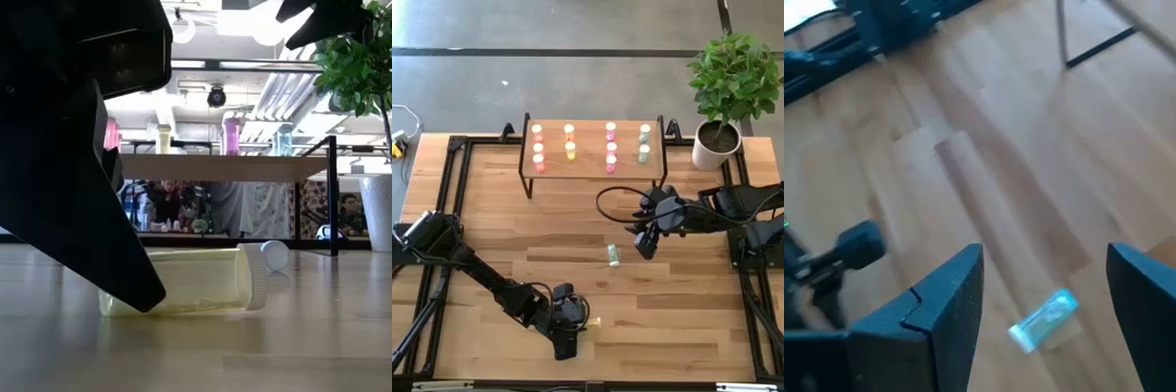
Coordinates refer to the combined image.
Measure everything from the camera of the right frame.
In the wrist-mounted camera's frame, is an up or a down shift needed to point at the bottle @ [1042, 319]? down
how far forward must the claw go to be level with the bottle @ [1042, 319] 0.175 m
